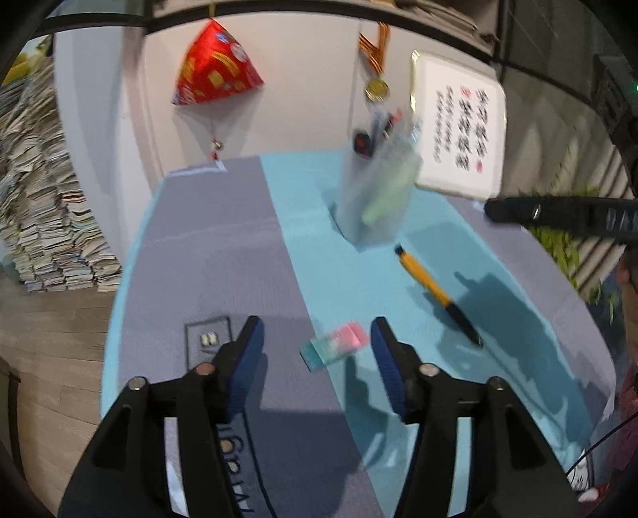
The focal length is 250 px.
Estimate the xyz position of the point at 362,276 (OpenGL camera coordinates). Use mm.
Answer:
(38, -15, -222)

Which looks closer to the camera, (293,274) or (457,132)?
(293,274)

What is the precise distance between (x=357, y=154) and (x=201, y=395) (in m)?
0.192

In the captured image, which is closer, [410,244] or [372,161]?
[372,161]

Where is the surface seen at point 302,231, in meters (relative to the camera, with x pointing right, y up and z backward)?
(-0.019, 0.030, -0.259)

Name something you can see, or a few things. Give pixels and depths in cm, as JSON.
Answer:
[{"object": "medal", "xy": [377, 87], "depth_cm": 50.4}, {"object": "framed calligraphy board", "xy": [458, 123], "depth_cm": 30.6}, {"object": "frosted pen cup", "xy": [375, 199], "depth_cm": 20.7}, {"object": "red ornament", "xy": [215, 66], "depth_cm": 29.3}]

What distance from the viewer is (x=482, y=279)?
0.749 feet

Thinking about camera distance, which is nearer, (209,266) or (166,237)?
(209,266)

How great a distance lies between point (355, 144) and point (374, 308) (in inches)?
5.38

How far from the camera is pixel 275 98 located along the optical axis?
488 mm

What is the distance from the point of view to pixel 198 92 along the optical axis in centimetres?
34.2

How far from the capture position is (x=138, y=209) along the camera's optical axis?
0.520 meters

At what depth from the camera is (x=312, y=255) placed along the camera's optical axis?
0.236 meters

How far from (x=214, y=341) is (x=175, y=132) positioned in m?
0.563

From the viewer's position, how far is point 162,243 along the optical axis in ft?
0.752

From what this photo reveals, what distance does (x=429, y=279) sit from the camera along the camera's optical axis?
0.215 m

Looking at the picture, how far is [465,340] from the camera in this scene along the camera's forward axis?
0.579 ft

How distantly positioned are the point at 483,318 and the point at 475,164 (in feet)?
0.909
